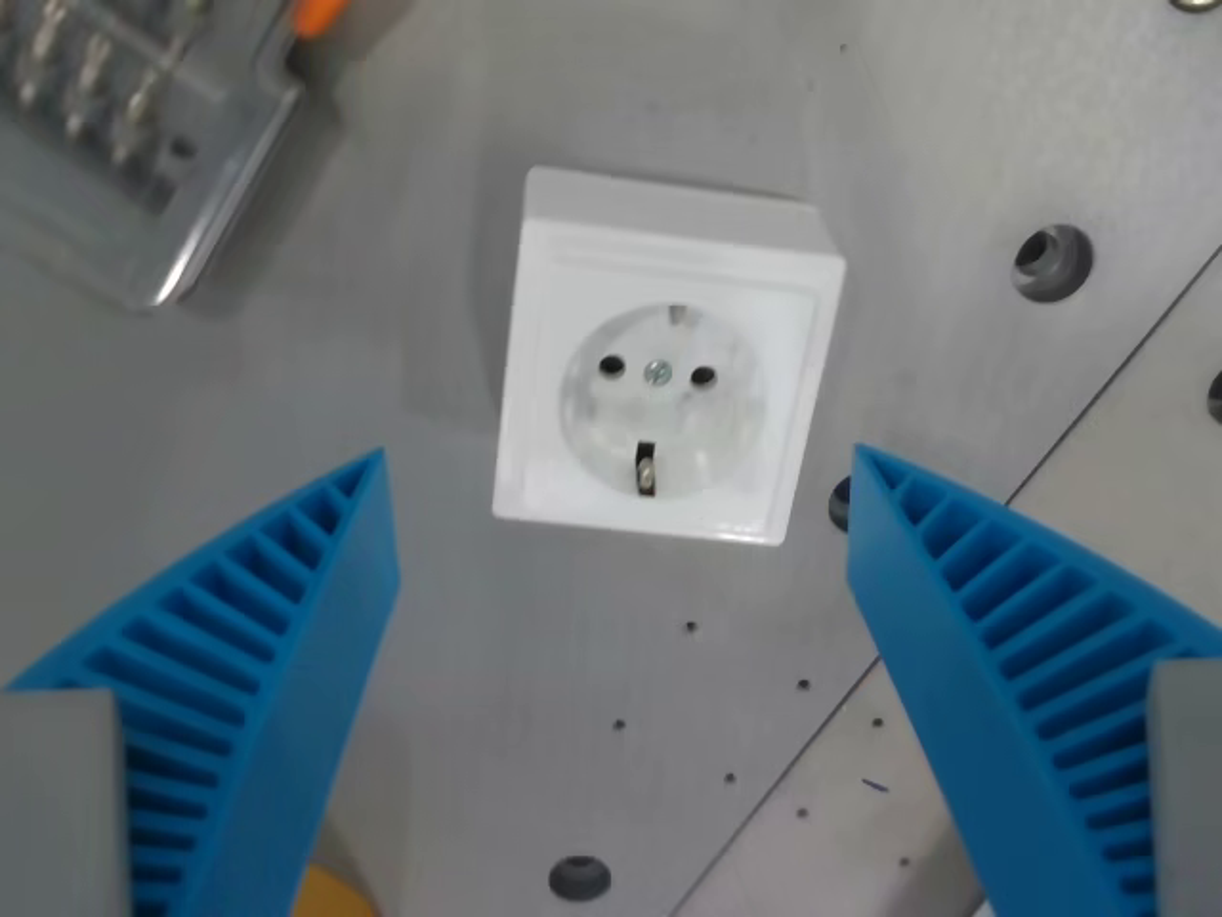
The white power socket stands 5.1cm high.
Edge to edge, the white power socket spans 6.0cm.
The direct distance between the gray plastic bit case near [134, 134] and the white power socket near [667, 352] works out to 11.4cm.
